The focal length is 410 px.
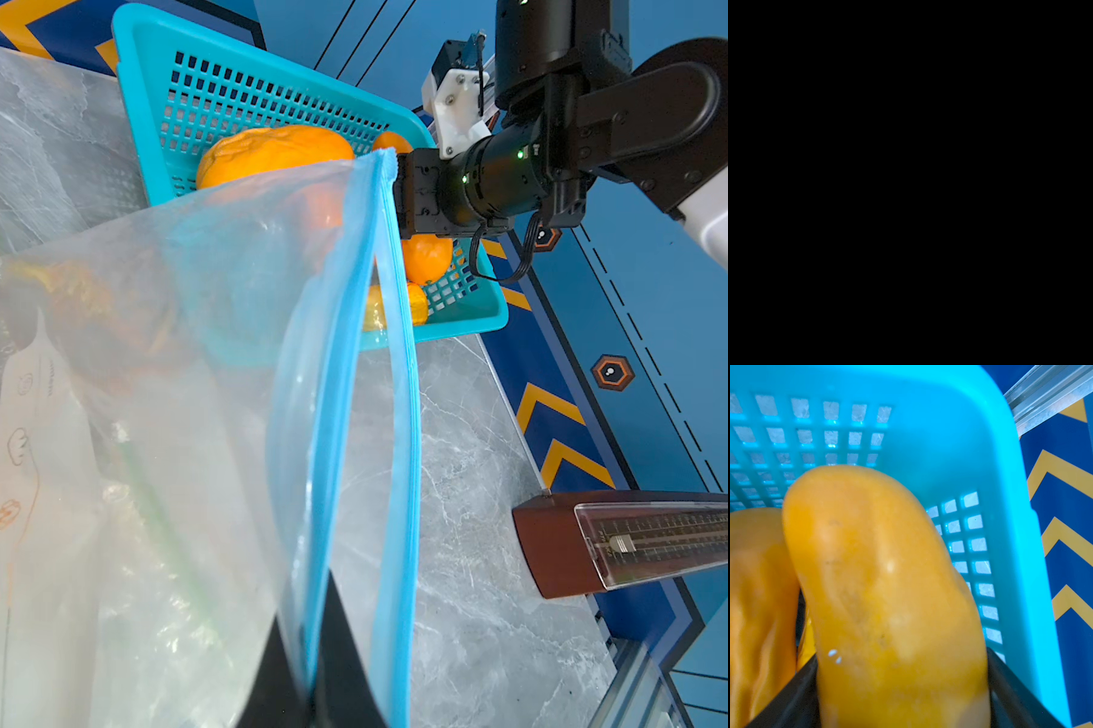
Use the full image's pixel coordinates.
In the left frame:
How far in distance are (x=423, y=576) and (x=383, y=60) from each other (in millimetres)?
559

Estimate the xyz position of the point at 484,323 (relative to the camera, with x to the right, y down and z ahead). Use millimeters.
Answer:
(112, -37, 411)

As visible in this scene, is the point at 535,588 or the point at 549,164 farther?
the point at 535,588

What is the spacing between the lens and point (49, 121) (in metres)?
0.301

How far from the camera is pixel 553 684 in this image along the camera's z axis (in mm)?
458

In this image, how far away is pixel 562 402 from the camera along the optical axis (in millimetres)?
627

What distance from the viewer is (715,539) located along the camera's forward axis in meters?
0.415

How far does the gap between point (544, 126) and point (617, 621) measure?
0.636 meters

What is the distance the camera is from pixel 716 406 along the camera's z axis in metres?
0.519

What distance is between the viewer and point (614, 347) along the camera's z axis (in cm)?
57.6

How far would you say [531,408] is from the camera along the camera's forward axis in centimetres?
65.8

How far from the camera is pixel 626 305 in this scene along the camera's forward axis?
0.561 m

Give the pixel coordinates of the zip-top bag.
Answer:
[183, 377]

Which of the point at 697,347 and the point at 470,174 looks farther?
the point at 697,347

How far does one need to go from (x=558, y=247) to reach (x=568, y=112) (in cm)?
39.4

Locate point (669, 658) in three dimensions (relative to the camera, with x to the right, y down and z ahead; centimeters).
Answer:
(38.3, 35.1, 58.4)

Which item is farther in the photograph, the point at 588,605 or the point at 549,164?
the point at 588,605

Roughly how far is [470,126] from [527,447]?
1.341 ft
